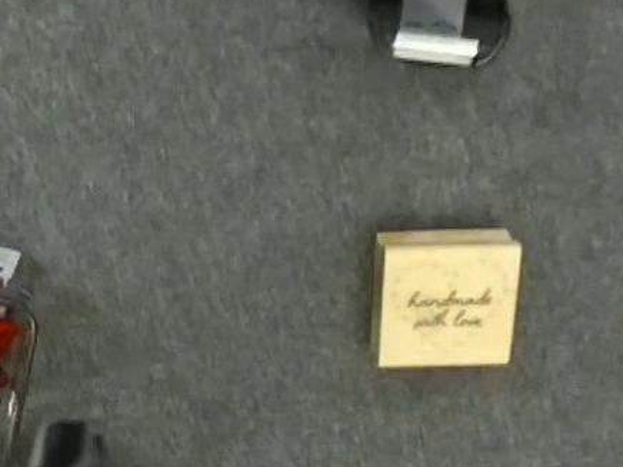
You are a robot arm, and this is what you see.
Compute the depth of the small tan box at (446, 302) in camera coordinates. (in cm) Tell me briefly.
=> The camera sees the small tan box at (446, 302) at a depth of 40.1 cm.
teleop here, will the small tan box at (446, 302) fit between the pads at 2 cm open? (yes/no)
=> no
